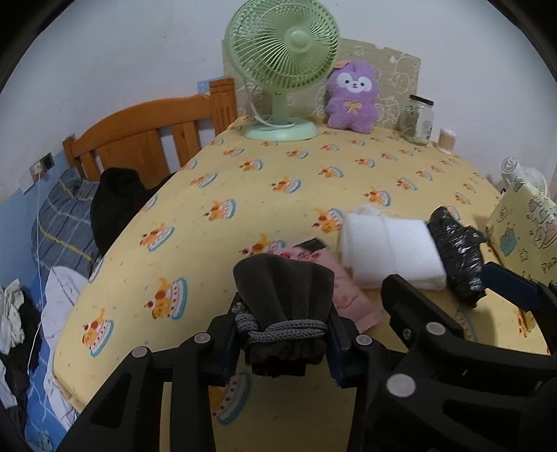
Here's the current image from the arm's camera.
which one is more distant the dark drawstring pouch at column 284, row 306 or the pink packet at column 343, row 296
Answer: The pink packet.
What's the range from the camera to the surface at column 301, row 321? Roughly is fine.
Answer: 8 cm.
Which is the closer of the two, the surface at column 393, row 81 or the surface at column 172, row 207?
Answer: The surface at column 172, row 207.
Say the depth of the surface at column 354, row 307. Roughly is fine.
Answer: 13 cm.
